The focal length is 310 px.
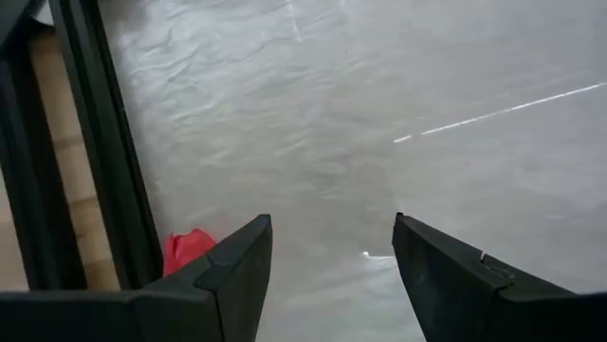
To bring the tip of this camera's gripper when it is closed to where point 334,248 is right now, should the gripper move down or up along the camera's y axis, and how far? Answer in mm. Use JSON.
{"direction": "down", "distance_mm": 30}

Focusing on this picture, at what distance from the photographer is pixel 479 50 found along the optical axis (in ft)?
0.684

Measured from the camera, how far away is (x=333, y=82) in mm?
210

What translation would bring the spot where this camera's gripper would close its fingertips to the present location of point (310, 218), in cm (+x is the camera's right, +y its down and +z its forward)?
(-0.7, 1.1, 9.5)

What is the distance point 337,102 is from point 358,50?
39 mm

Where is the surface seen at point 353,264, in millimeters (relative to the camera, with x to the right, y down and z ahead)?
(31, 59, 202)

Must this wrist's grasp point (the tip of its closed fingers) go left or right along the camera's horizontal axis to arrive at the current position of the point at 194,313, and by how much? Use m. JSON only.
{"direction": "left", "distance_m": 0.028}

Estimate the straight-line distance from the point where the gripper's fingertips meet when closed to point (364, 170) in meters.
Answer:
0.103

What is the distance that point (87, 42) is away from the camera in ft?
0.649

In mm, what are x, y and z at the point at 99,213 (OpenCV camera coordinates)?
(-139, 26, 205)

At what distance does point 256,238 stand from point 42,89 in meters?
0.217

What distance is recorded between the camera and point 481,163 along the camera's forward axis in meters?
0.204

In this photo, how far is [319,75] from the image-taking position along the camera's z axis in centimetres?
21.0

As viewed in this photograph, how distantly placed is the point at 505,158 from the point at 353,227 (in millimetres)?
112

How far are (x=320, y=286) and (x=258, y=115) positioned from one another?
12.1 centimetres

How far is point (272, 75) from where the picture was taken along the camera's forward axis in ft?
0.693

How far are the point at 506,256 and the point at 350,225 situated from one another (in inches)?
4.12

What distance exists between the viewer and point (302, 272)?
0.666 ft

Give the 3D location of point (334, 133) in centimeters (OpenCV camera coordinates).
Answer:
(1.9, -2.7, 20.8)

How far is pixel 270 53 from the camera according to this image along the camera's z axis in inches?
8.35

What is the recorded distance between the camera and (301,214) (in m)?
0.205

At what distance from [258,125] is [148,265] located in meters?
0.114
